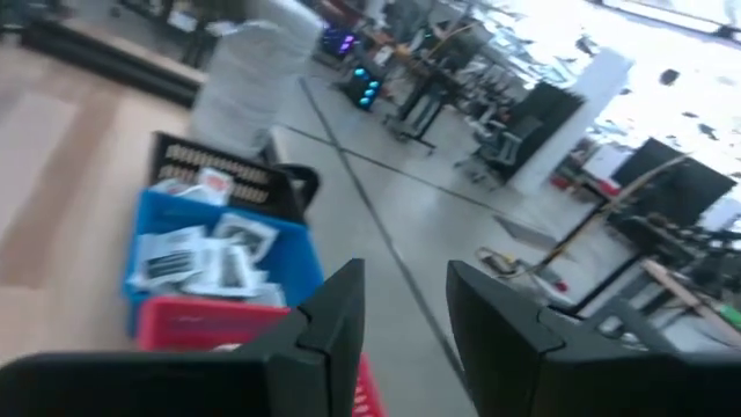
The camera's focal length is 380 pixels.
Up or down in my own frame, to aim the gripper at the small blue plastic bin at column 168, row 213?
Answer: You'd move down.
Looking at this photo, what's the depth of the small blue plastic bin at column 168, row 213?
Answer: Roughly 12.2 inches from the viewpoint.
